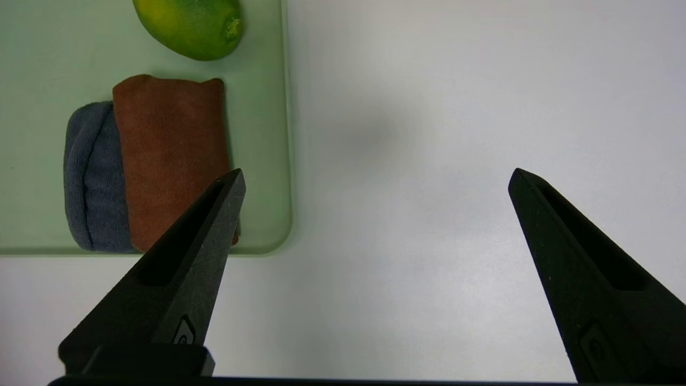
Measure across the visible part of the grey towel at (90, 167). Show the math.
Real size ≈ 12.1 cm
Edge pixels: (82, 106), (103, 251)
Size in the image = √((103 − 82)² + (251 − 106)²) = 147 px
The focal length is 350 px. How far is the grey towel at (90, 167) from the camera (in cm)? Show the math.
Depth = focal length × real size / size in the image = 350 × 12.1 / 147 = 28.8 cm
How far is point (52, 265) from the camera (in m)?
0.34
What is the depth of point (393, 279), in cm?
29.2
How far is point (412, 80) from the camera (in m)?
0.29
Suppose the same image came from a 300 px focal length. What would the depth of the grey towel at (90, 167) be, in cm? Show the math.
Depth = focal length × real size / size in the image = 300 × 12.1 / 147 = 24.7 cm
